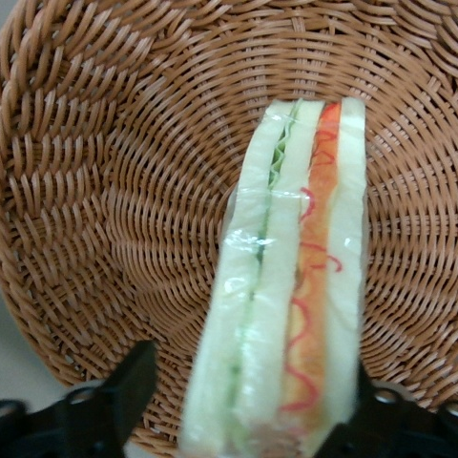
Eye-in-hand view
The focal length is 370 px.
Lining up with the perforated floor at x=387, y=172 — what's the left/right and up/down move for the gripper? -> Perforated floor not visible
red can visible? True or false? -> False
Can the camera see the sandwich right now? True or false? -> True
